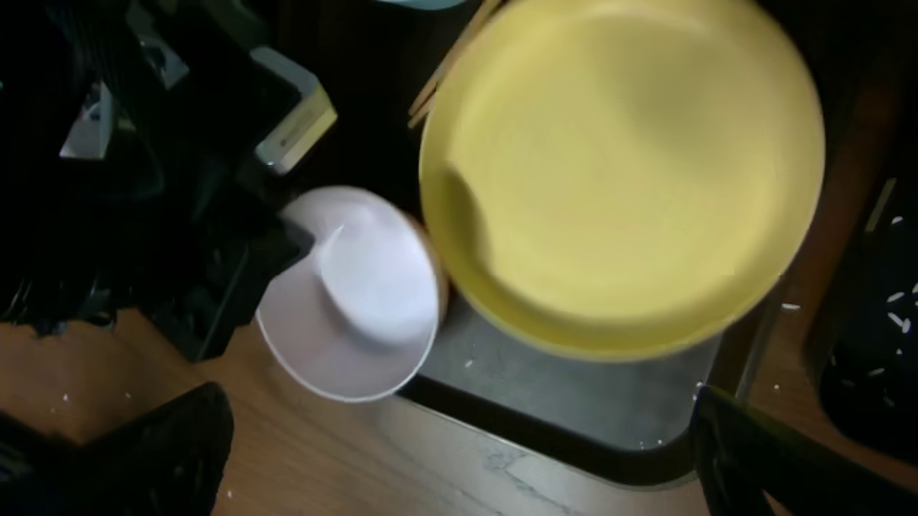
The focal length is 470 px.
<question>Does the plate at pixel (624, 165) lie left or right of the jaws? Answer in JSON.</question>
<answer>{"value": "right"}</answer>
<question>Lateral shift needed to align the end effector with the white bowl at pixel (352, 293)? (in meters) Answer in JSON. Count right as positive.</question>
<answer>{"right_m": -0.069}</answer>
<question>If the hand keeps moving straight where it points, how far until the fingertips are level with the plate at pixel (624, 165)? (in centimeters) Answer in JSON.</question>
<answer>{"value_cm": 16.5}</answer>
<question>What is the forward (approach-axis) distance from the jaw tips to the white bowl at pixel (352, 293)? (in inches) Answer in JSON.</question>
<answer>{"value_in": 7.7}</answer>
